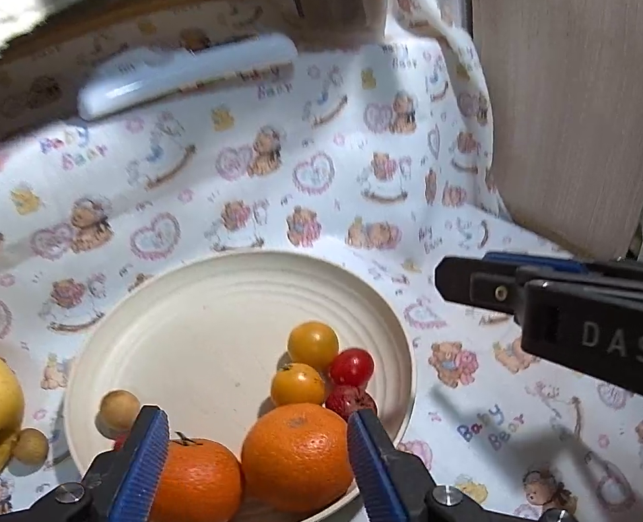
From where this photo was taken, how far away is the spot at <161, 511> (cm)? About 12.7 centimetres.
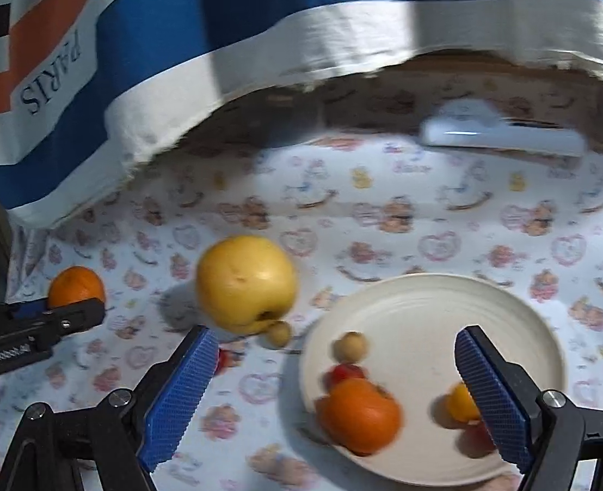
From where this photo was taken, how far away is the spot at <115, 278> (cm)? About 41.1 centimetres.
